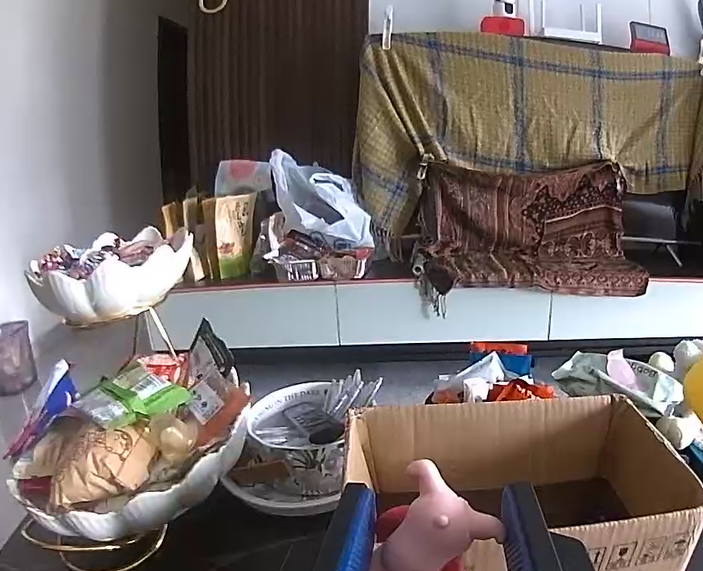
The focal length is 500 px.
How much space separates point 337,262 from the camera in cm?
151.7

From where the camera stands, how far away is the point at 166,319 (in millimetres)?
1596

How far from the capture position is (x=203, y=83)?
176.9cm

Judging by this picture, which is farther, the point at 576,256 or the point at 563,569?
the point at 576,256

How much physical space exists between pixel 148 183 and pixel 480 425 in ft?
12.52

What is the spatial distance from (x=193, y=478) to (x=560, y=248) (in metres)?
1.50

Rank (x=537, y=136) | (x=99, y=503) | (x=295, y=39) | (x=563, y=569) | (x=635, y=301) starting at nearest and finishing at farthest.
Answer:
(x=563, y=569) → (x=99, y=503) → (x=635, y=301) → (x=537, y=136) → (x=295, y=39)

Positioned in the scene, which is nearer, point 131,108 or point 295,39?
point 295,39

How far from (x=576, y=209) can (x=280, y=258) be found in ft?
3.24

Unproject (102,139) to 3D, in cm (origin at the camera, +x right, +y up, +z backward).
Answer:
(-170.3, 103.1, -299.8)

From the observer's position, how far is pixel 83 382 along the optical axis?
6.311ft

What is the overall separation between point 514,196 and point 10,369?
7.220ft

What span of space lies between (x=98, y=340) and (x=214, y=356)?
2216mm

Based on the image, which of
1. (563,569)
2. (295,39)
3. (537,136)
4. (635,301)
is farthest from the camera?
(295,39)

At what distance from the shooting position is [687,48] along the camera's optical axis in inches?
58.92

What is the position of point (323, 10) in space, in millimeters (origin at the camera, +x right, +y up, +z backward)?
(-143, 1019, -1654)

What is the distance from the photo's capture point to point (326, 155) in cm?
178.1

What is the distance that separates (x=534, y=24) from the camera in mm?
1488

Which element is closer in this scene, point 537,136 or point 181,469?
point 181,469

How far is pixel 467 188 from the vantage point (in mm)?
1588

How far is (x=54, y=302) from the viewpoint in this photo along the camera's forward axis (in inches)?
17.83

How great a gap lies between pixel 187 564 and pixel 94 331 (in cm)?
249.7

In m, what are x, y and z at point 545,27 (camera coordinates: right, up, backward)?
(0.607, 0.910, -1.458)
